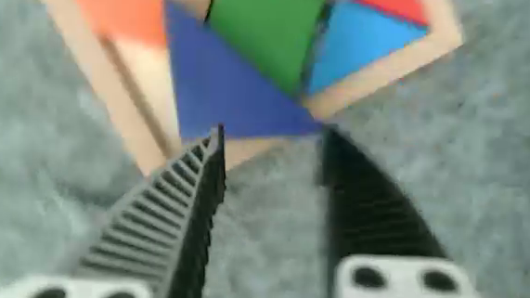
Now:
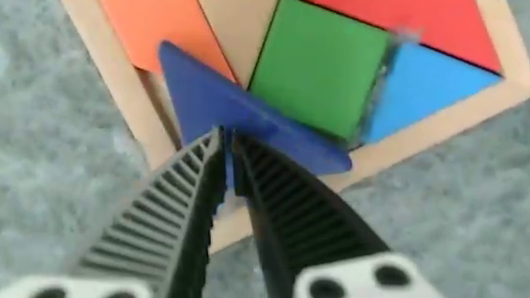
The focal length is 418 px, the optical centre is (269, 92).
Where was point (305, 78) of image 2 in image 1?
[251, 35]
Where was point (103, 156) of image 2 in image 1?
[71, 114]
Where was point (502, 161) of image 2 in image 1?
[435, 108]
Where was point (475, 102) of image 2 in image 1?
[406, 54]
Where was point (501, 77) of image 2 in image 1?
[428, 30]
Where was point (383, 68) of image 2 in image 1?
[319, 25]
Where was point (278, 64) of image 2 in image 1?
[226, 23]
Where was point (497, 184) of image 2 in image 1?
[431, 129]
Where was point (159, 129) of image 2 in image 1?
[119, 86]
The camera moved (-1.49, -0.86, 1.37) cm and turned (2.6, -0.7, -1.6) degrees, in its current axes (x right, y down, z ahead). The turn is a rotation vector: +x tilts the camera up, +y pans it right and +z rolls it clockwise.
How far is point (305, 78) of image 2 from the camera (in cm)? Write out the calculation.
Match in image 1: (251, 35)
Lens distortion: small
Corrected for the turn = (251, 35) rotated by (-2.6, 0.7, 1.6) degrees = (258, 54)
Shift in x = 258 - 305 = -47 px
Pixels from centre = 258 - 269 = -11 px
Depth = (focal length · move right - pixels from centre · move ahead) / shift = (418 · (-1.49) - (-11) · 1.37) / (-47) = (-622.82 - (-15.07)) / (-47) = -607.75 / (-47) = 12.9 cm
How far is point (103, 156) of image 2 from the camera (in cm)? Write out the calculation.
Match in image 1: (71, 114)
Lens distortion: small
Corrected for the turn = (71, 114) rotated by (-2.6, 0.7, 1.6) degrees = (76, 127)
Shift in y = 127 - 156 = -29 px
Pixels from centre = 127 - 92 = 35 px
Depth = (focal length · move down - pixels from centre · move ahead) / shift = (418 · (-0.86) - 35 · 1.37) / (-29) = (-359.48 - 47.95) / (-29) = -407.43 / (-29) = 14.0 cm
